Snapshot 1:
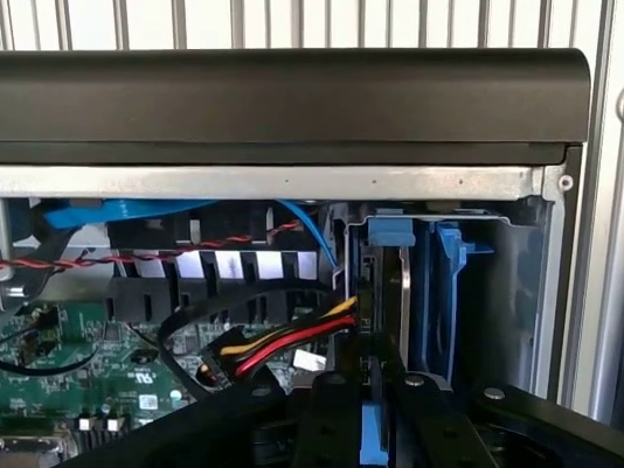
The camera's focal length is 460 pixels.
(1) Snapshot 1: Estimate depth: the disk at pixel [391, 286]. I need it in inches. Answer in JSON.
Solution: {"result_in": 6.9}
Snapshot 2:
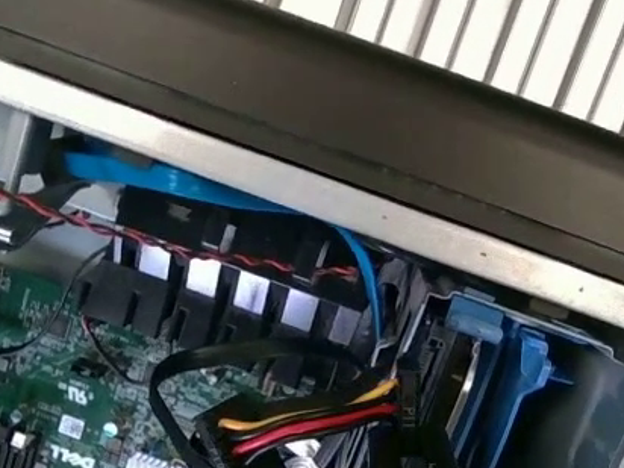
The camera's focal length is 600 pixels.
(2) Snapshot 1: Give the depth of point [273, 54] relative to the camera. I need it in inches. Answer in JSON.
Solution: {"result_in": 5.8}
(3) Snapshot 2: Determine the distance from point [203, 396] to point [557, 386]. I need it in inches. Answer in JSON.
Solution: {"result_in": 7.7}
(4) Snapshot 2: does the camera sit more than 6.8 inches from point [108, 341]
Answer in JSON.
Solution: {"result": true}
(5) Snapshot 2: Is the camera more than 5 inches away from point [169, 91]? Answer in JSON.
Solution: {"result": true}
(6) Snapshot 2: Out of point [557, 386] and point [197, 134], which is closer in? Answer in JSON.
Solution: {"result": "point [197, 134]"}
